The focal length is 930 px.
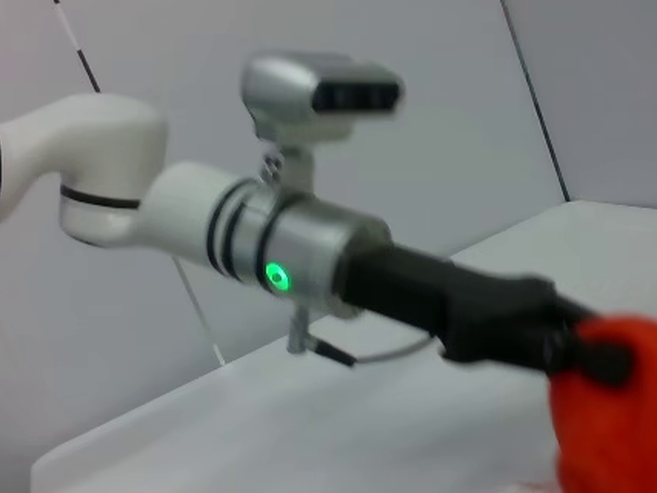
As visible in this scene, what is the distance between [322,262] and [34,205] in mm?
454

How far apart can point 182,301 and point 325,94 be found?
0.465 m

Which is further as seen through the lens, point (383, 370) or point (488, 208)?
point (488, 208)

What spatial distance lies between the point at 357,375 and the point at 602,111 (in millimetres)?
351

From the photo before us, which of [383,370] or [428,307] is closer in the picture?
[428,307]

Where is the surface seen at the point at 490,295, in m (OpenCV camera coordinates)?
(0.076, 0.023, 0.433)

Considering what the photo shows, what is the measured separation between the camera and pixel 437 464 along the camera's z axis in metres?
0.557

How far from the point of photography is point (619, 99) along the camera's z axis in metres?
0.838

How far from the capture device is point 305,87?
468mm

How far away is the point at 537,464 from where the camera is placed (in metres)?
0.512

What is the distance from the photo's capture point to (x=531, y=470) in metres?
0.510

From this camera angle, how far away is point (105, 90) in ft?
2.790

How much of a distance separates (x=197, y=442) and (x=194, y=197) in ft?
0.957

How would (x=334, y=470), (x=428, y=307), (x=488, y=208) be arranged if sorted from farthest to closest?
(x=488, y=208), (x=334, y=470), (x=428, y=307)

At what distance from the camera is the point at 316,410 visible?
0.708 metres

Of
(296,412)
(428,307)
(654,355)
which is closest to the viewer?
(654,355)

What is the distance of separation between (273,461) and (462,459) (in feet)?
0.516

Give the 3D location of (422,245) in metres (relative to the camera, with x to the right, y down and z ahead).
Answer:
(0.097, -0.001, 0.958)

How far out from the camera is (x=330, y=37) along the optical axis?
90.2 cm

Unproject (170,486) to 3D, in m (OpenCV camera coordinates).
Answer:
(-0.114, 0.173, 0.684)

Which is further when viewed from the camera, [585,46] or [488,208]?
[488,208]

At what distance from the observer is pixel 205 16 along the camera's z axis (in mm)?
866

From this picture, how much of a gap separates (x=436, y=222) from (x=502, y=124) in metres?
0.125
